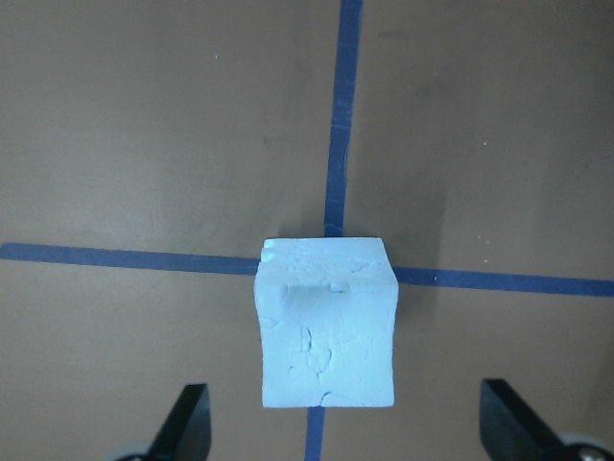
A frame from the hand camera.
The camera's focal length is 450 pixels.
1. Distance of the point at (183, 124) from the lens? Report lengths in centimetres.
roughly 21.8 centimetres
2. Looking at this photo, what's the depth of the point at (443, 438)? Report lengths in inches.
roughly 10.9 inches
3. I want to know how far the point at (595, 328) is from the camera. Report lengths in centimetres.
roughly 25.2 centimetres
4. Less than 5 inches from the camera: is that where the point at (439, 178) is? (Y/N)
N
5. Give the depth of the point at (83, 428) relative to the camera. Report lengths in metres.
roughly 0.276 metres
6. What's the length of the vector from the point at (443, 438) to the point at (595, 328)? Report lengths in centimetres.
roughly 11.1 centimetres
